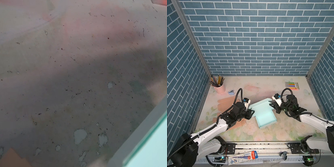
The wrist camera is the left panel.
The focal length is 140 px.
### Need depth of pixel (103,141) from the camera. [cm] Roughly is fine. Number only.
20

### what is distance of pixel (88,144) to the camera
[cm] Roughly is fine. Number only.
20

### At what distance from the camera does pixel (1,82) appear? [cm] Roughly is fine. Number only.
22

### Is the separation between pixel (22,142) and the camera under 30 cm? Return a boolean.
true

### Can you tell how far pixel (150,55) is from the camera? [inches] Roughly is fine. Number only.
12

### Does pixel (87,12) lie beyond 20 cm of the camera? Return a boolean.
true

